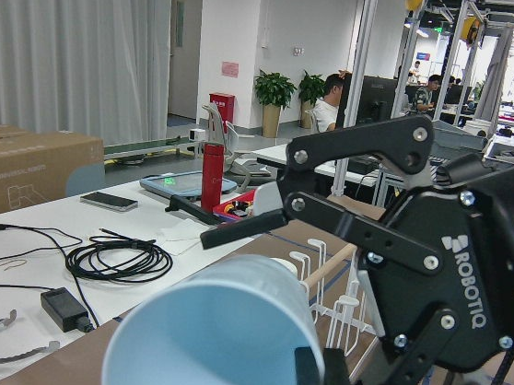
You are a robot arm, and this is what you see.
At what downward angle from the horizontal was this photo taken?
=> ~13°
